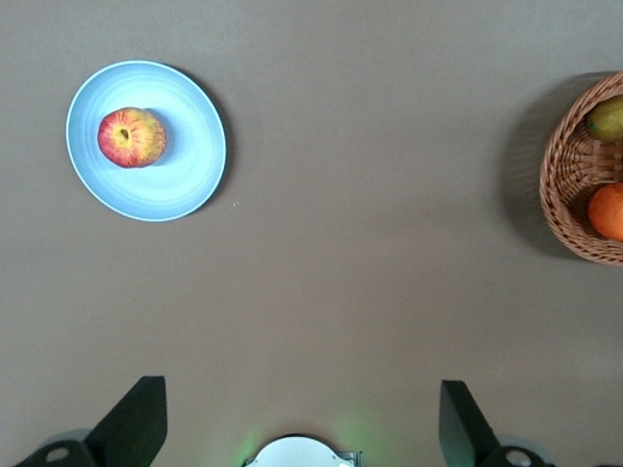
Query: Figure out whether the point at (x=544, y=380) or the apple at pixel (x=132, y=137) is nearer the camera. Answer in JSON.
Result: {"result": "apple at pixel (x=132, y=137)"}
Query: Not the pixel distance, the real one: how far is the point at (x=441, y=83) from the apple at pixel (x=132, y=137)? Measure in cm. Answer in JSON.
Result: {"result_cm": 37.7}
Query: I'd like the distance from the camera to the blue plate at pixel (x=175, y=173). Measure in cm. Answer in JSON.
Result: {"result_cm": 61.2}
Query: Would you say the point at (x=61, y=14) sits under 90 centimetres away from the camera? Answer in JSON.
Result: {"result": true}
